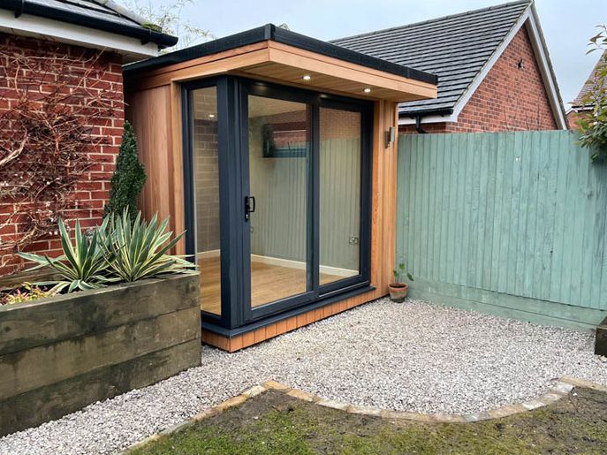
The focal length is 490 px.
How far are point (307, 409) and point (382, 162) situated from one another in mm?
3537

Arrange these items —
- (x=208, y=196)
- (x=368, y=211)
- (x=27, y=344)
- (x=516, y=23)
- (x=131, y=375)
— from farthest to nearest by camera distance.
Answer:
(x=516, y=23) → (x=368, y=211) → (x=208, y=196) → (x=131, y=375) → (x=27, y=344)

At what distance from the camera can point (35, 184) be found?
4034 millimetres

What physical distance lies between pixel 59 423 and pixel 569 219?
197 inches

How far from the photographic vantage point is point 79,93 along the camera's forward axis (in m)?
4.26

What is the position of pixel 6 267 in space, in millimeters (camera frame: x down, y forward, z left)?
(314, 3903, 2340)

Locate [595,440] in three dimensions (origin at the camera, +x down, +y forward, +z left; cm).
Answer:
(133, 305, -183)

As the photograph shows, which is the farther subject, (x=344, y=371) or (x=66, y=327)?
(x=344, y=371)

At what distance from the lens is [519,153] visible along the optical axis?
547 cm

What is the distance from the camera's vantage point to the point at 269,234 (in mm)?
5033

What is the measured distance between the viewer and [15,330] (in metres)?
3.01

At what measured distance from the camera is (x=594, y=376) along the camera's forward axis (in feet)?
13.2

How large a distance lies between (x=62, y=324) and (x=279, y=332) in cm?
226

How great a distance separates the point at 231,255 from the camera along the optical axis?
448 centimetres

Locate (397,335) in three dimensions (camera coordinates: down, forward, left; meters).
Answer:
(1.12, 5.08, -0.97)

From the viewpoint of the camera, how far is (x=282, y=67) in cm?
412

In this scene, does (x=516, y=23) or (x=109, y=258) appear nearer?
(x=109, y=258)

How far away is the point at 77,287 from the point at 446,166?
4.38 m

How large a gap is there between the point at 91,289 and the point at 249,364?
1.48m

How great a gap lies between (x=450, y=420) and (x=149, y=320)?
2.27 meters

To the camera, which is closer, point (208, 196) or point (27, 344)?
point (27, 344)

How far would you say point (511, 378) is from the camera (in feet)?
13.2

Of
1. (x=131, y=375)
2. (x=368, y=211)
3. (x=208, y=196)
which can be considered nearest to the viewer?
(x=131, y=375)
